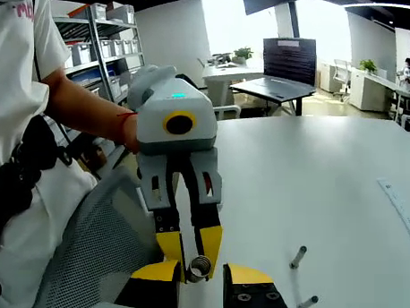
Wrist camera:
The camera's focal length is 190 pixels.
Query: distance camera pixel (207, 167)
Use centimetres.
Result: The camera is 18.9 cm from pixel (207, 167).
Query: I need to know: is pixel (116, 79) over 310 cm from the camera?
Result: no
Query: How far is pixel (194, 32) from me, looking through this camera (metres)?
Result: 3.451 m, roughly.
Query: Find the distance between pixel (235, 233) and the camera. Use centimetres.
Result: 33.4 cm from the camera.
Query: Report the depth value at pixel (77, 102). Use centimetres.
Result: The depth is 25.4 cm.
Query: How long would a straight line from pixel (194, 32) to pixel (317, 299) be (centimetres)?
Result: Best guess: 432.2 cm.
